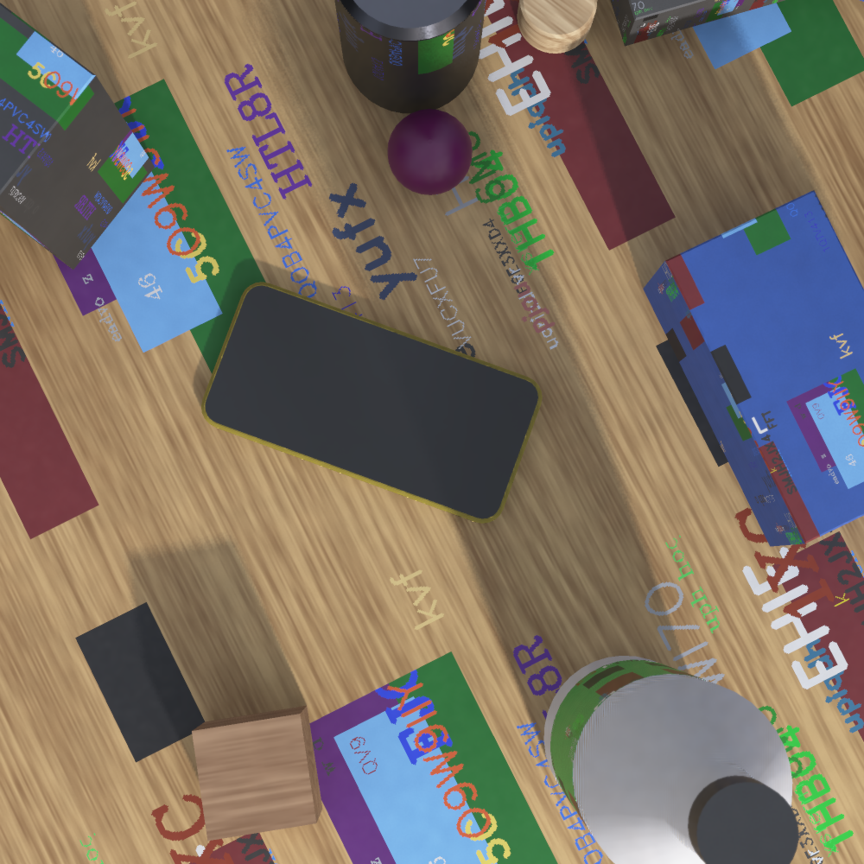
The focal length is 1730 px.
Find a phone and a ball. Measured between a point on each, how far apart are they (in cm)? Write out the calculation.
Phone: at (371, 403), depth ≈ 81.2 cm
Ball: at (429, 152), depth ≈ 79.1 cm
Offset in the image plane ≈ 11.7 cm
Depth offset = 81.2 − 79.1 = 2.1 cm
Distance = √(offset in the image plane² + depth offset²) = √(11.7² + 2.1²) = 11.9 cm
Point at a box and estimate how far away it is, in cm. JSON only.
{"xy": [776, 363], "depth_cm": 74.7}
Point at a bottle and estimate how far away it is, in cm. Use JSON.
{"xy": [670, 766], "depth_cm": 57.7}
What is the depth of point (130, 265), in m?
0.825
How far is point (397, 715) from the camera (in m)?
0.809
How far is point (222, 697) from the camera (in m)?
0.809
